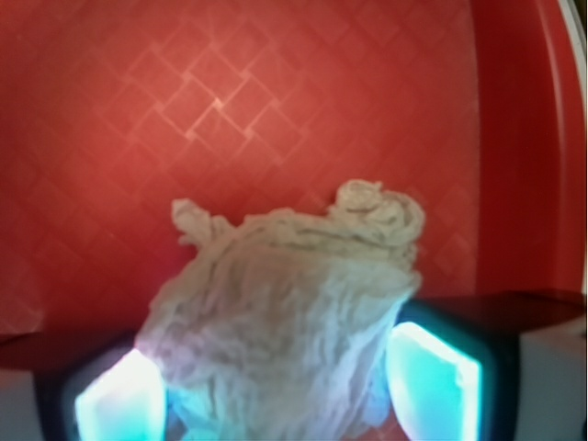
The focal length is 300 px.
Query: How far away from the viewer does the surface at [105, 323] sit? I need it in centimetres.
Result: 6.3cm
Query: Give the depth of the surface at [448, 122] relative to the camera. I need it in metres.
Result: 0.068m
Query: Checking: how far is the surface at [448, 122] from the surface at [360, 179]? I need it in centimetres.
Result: 2.6cm
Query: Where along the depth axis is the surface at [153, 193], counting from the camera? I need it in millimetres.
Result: 61mm
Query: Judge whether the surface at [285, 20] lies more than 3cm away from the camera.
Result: yep
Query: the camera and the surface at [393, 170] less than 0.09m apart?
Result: yep
